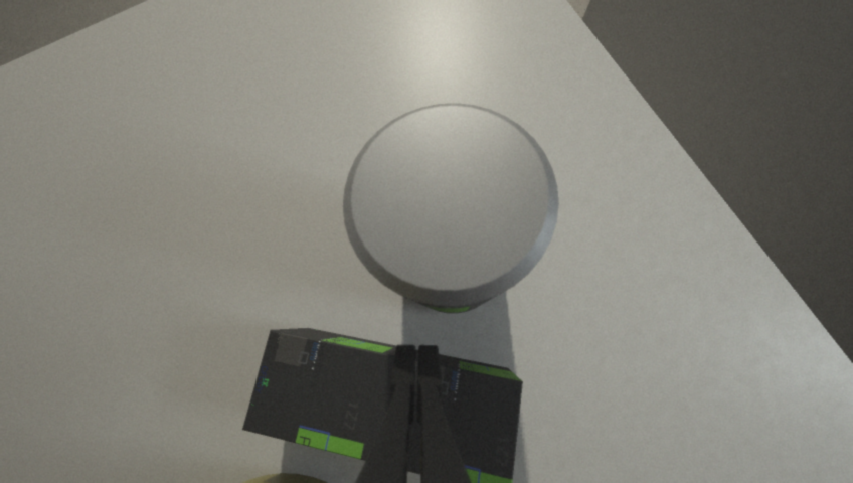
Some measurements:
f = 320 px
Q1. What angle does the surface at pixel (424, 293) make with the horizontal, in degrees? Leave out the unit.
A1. 45

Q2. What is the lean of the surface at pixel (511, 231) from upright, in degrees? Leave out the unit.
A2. 90

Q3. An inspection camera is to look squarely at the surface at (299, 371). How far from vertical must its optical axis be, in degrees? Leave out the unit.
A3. 0

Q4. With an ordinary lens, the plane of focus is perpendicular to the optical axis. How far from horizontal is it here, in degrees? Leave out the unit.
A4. 15

